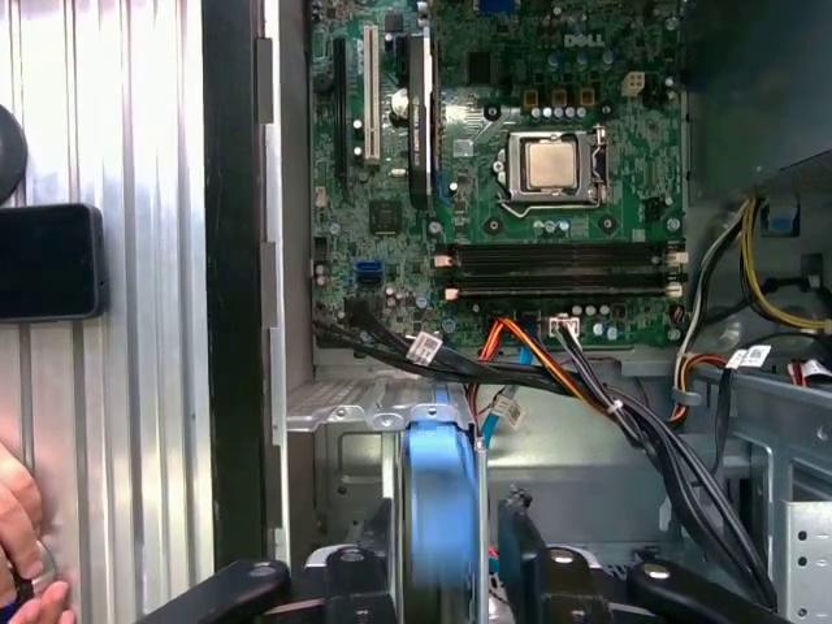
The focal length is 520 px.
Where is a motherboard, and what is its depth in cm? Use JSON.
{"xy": [498, 174], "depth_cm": 33.7}
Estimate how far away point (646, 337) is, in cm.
34.0
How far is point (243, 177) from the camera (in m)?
0.184
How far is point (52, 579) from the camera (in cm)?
36.6
